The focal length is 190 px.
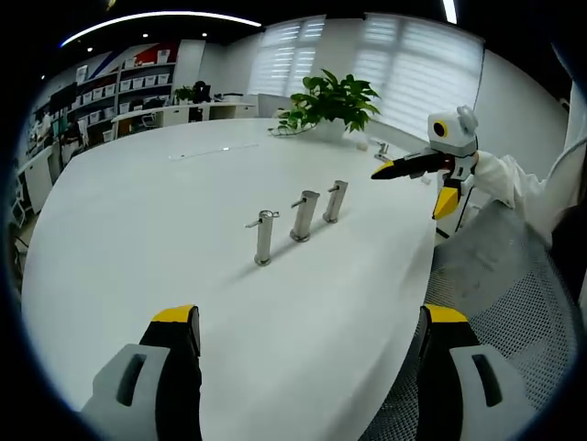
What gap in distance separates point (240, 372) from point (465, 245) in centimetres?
35.5

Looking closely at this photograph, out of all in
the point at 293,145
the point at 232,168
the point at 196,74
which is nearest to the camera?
the point at 232,168

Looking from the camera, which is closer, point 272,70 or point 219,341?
point 219,341

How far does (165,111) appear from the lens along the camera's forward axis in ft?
5.802

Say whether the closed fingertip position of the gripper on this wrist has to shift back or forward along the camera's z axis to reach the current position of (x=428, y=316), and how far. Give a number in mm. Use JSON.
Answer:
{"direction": "back", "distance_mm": 34}

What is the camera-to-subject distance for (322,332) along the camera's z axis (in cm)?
15.7

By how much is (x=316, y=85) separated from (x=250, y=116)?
8.308 ft

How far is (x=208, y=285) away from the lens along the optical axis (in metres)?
0.168

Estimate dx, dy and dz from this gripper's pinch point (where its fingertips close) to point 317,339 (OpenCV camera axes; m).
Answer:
(0.007, 0.043, 0.035)

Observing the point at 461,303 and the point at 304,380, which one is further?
the point at 461,303

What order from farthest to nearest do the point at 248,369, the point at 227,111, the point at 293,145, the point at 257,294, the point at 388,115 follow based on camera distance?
1. the point at 227,111
2. the point at 388,115
3. the point at 293,145
4. the point at 257,294
5. the point at 248,369

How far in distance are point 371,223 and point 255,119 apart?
42.87 inches

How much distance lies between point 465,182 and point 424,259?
0.144 m

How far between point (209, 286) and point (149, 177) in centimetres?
31.3

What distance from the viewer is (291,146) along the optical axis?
644 millimetres

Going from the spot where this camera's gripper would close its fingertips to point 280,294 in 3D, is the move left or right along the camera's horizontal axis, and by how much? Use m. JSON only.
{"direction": "left", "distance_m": 0.029}

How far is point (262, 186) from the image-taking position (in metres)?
0.354

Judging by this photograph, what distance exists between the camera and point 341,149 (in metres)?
0.794

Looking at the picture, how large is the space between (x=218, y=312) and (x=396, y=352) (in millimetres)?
174

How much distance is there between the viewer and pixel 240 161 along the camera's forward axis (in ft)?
1.452

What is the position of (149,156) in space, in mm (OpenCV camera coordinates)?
(-439, -188, 386)

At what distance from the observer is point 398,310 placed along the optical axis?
189mm

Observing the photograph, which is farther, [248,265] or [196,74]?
[196,74]

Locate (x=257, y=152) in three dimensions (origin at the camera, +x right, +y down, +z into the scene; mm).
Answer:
(-139, -203, 517)

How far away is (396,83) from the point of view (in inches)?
68.19

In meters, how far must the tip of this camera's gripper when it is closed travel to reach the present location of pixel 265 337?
0.059

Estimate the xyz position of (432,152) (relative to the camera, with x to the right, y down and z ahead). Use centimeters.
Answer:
(20.4, -11.7, 25.1)
